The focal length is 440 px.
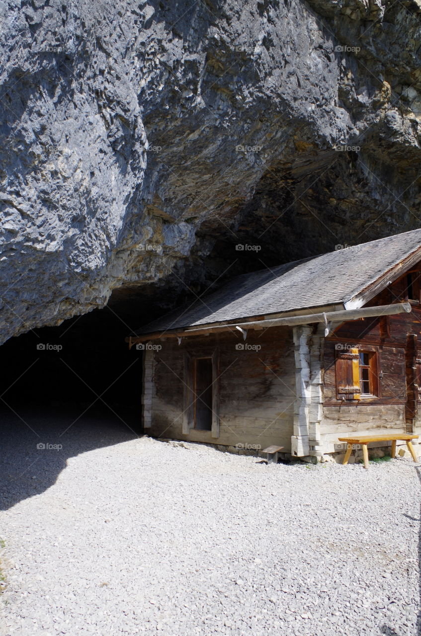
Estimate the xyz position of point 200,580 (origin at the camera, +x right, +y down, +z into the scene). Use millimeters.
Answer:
(-99, 2618, 4398)

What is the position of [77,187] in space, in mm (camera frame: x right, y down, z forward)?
(-1940, -1914, 6438)

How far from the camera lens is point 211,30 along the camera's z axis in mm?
8414

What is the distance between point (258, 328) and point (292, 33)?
6.82 metres

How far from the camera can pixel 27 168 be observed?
18.4 ft

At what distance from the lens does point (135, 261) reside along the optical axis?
1094 cm

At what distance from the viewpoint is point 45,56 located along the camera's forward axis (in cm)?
544

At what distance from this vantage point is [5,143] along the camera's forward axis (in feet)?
17.0

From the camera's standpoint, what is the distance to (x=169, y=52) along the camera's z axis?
7.88 m

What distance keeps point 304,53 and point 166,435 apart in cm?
1040

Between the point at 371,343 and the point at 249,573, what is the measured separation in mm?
7348

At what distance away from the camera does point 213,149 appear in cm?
970

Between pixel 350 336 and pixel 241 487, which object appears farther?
pixel 350 336

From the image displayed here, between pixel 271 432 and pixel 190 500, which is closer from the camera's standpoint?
pixel 190 500

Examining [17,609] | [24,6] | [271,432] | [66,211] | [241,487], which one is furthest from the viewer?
[271,432]

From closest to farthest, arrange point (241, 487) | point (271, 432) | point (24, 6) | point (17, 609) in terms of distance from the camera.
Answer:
1. point (17, 609)
2. point (24, 6)
3. point (241, 487)
4. point (271, 432)

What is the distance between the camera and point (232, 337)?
11.0 metres

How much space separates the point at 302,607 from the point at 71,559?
2.55 meters

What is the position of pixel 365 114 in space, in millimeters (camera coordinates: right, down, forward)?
(4381, -5769, 12484)

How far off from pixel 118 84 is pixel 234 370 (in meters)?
6.62

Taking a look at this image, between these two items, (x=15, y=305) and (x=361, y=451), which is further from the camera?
(x=361, y=451)

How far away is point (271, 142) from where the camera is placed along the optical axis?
1082 centimetres

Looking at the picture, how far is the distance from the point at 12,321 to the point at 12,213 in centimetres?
207
